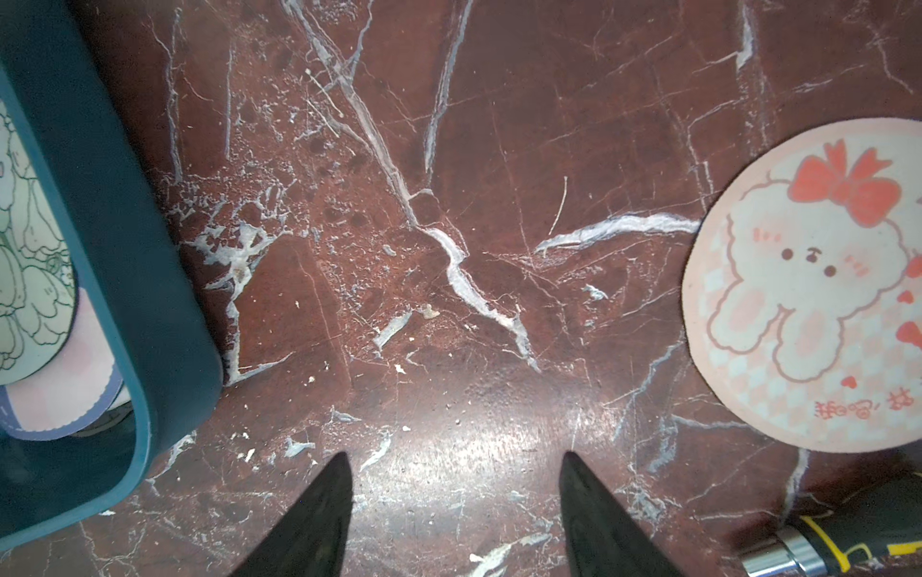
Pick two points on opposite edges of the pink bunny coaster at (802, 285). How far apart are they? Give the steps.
True size ~ 17.2 cm
Opposite edges: (802, 133), (802, 446)
Size in the image = 446 - 133 = 313 px
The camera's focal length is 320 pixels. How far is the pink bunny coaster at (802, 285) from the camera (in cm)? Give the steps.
Distance from the camera = focal length * true size / size in the image = 320 * 17.2 / 313 = 17.6 cm
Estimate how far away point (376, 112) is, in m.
0.21
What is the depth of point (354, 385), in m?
0.23
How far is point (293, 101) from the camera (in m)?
0.21
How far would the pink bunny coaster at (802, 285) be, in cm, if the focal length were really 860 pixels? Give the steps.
Distance from the camera = focal length * true size / size in the image = 860 * 17.2 / 313 = 47.3 cm
